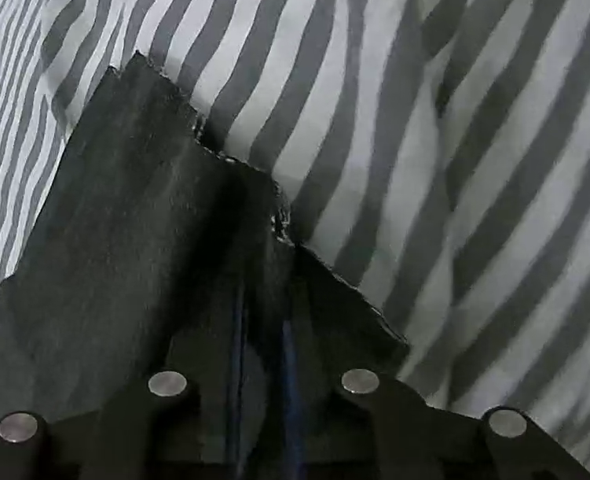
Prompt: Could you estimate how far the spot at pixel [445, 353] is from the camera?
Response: 4.2 inches.

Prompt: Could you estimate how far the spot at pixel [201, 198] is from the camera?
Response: 4.9 inches.

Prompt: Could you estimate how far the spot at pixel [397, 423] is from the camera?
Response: 2.8 inches.

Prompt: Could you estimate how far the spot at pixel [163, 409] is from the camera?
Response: 2.9 inches.

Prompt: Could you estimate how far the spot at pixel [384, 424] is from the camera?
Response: 2.8 inches.

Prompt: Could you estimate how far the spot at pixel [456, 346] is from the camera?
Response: 4.2 inches.

